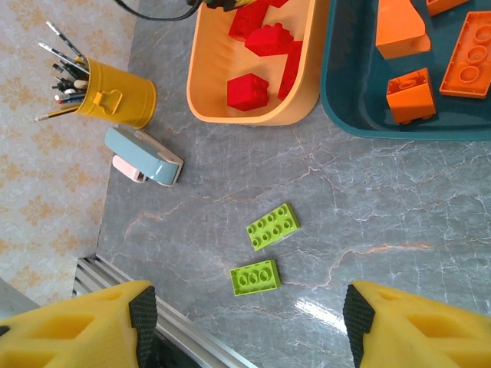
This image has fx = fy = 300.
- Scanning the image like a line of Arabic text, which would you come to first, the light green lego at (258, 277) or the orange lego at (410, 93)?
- The orange lego
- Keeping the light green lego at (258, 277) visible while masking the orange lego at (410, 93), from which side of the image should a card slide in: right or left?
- Right
